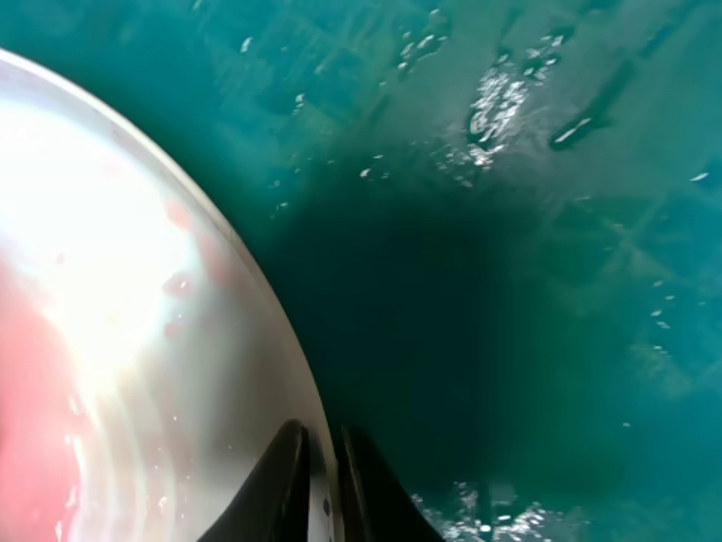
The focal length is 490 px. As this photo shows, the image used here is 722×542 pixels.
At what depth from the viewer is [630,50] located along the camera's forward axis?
8.7 cm

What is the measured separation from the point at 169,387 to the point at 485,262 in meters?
0.070

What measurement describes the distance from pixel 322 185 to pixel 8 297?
0.250 feet

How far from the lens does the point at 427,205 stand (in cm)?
9.3

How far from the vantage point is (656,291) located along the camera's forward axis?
0.091 meters

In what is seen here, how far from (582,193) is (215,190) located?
0.227 ft

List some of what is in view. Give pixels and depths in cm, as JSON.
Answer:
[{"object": "teal tray floor", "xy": [522, 91], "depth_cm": 8.9}, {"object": "plate", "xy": [72, 213], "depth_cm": 9.9}]

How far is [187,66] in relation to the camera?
9.5 centimetres

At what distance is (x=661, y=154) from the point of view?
0.290ft

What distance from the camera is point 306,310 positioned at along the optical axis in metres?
0.097

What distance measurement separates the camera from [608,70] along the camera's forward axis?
0.088 meters

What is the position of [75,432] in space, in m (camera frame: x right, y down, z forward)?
(-0.065, 0.037, 0.106)

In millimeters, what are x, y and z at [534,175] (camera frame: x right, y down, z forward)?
(31, -17, 91)

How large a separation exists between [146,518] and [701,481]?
0.113m

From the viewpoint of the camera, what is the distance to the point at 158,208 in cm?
9.7
